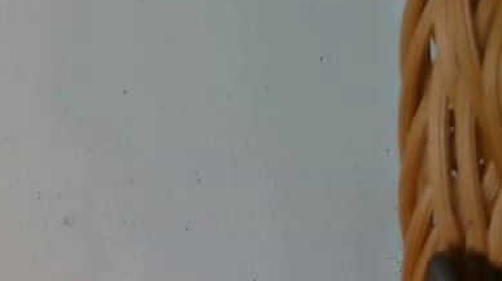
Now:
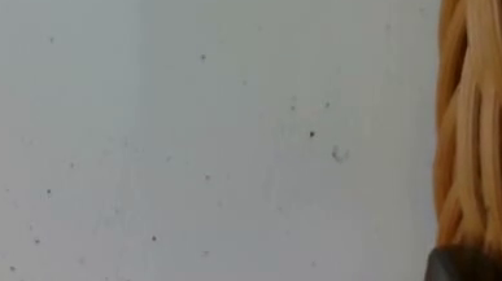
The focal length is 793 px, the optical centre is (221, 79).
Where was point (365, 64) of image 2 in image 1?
[82, 178]
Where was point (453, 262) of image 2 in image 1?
on the gripper
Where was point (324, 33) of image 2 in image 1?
[57, 164]
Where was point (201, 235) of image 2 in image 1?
out of view
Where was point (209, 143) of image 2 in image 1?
out of view
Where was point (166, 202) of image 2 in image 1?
out of view
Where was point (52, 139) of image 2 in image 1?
out of view
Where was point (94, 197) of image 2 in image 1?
out of view
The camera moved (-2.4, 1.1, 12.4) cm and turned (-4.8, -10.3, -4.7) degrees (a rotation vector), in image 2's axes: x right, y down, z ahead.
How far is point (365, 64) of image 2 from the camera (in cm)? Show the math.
Match in image 1: (82, 178)
Lens distortion: small
Corrected for the turn = (82, 178) rotated by (4.8, 10.3, 4.7) degrees = (222, 104)
Parallax in x = 222 − 365 = -143 px
Pixels from centre = 222 − 221 = 1 px
Depth = (focal length × move right − pixels from centre × move ahead) ÷ parallax = (793 × (-2.4) − 1 × 12.4) ÷ (-143) = (-1903.2 − 12.4) ÷ (-143) = -1915.6 ÷ (-143) = 13.4 cm
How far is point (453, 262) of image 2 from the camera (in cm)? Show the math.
Match in image 1: it moves with the camera, so can't triangulate
Depth by eye ≈ 10.9 cm
